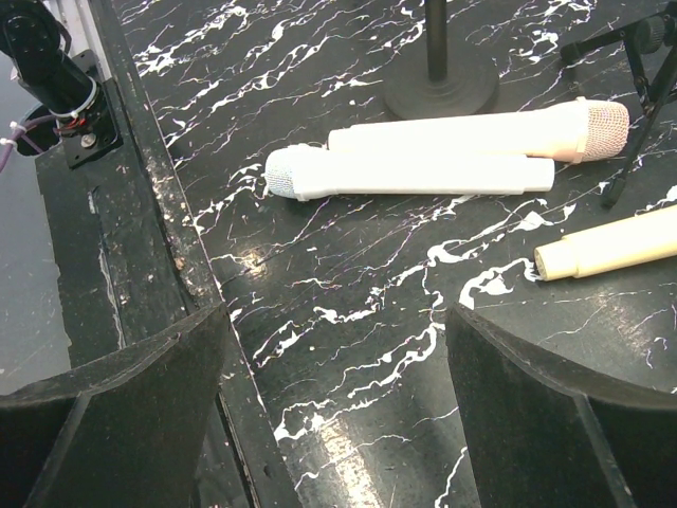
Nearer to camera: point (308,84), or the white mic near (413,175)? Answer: That would be the white mic near (413,175).
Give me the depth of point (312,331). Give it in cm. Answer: Depth: 33.4cm.
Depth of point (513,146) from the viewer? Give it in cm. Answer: Point (513,146) sits about 32.5cm away.
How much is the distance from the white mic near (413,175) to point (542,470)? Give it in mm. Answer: About 280mm.
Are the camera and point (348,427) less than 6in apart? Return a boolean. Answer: False
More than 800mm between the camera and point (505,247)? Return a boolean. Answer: False
